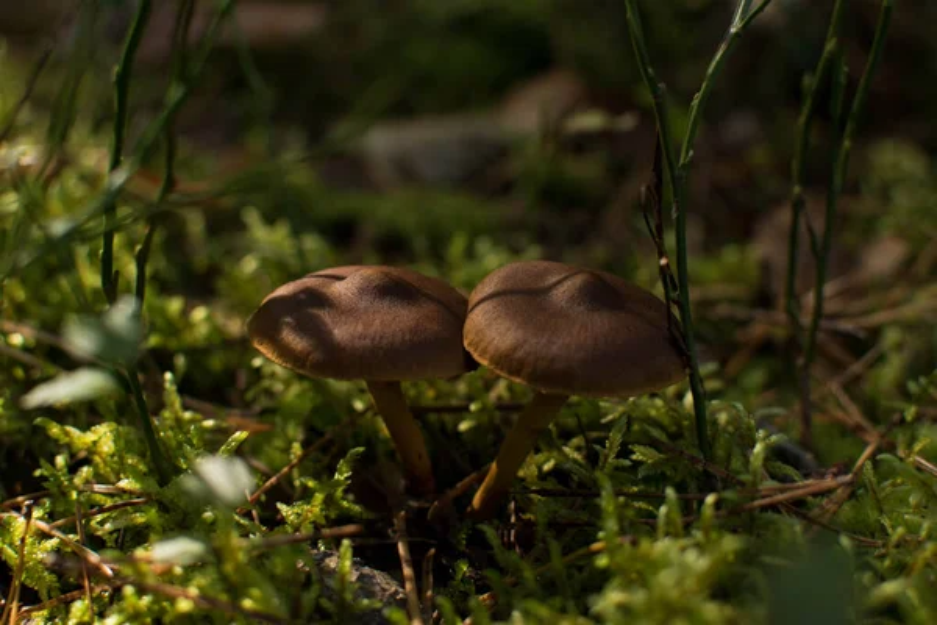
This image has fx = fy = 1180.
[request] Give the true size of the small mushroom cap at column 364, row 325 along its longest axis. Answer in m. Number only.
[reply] 0.040
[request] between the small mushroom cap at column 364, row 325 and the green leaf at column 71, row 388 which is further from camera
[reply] small mushroom cap
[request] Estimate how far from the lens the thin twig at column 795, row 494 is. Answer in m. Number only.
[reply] 0.227
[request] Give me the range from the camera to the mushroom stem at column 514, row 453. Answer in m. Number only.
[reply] 0.235
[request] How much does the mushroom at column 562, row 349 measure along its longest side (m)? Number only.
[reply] 0.050
